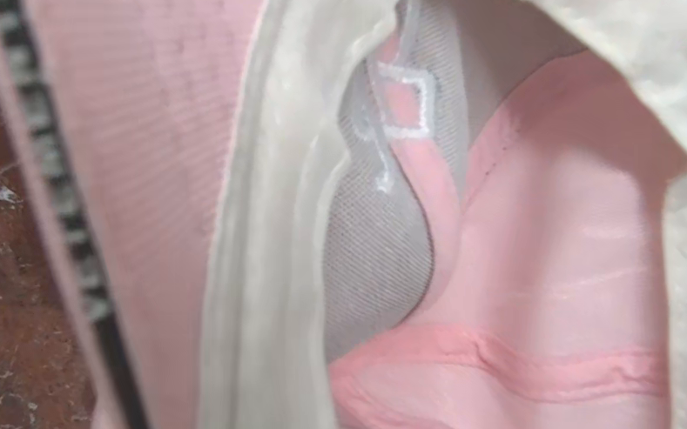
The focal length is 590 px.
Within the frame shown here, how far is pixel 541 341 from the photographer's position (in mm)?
177

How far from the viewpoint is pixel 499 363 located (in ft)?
0.59

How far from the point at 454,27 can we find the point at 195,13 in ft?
0.27

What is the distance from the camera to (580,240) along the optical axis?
17.2 cm

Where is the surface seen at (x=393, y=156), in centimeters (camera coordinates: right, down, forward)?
(1.0, -1.2, 13.5)

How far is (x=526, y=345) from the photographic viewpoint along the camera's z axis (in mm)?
179

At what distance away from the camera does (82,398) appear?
0.29 metres

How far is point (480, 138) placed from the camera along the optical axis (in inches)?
6.53

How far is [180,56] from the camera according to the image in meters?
0.06

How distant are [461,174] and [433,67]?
3.1 centimetres

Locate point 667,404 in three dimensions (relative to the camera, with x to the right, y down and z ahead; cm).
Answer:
(8.7, 4.8, 17.3)

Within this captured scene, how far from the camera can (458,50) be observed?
0.14m

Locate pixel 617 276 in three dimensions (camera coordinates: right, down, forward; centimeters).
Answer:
(7.4, 1.6, 17.1)

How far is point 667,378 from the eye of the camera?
17.3cm
